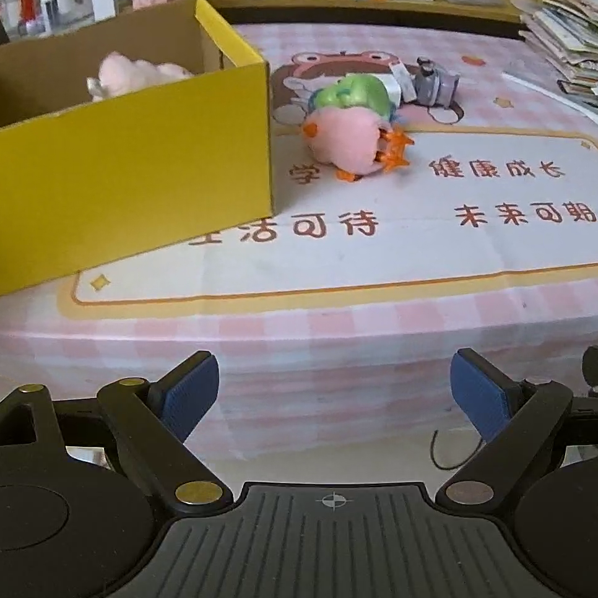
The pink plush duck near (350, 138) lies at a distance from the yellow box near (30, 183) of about 23.5 centimeters.
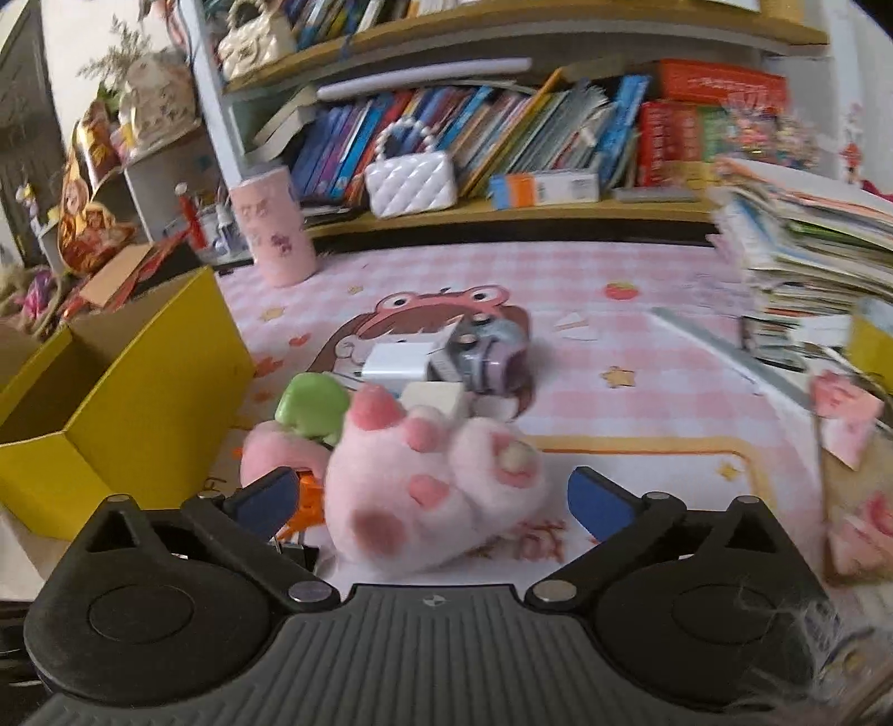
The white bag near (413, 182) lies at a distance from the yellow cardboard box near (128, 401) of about 48.6 centimeters.
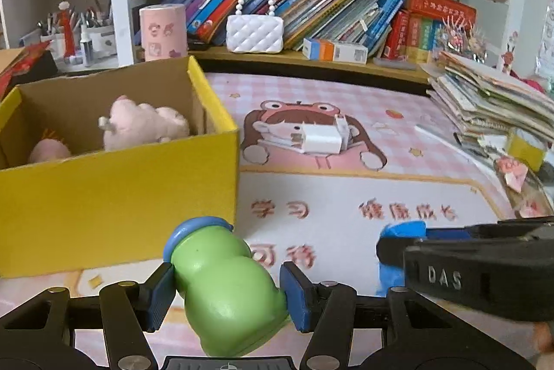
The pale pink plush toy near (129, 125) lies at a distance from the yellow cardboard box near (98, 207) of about 14.2 centimeters.
